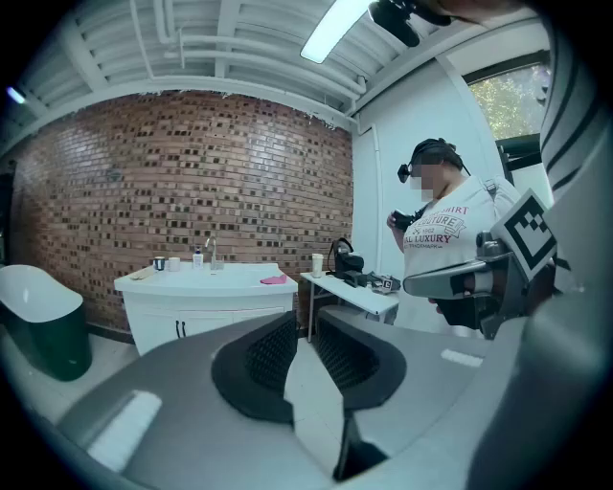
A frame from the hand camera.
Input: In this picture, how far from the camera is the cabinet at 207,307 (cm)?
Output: 62.6 centimeters.
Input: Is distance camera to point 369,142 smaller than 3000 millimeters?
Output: Yep.
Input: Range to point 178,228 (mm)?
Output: 882 millimeters.
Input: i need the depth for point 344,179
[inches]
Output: 61.6 inches.
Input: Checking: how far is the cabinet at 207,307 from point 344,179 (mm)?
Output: 1717 millimeters.
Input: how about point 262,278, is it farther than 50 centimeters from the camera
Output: Yep.
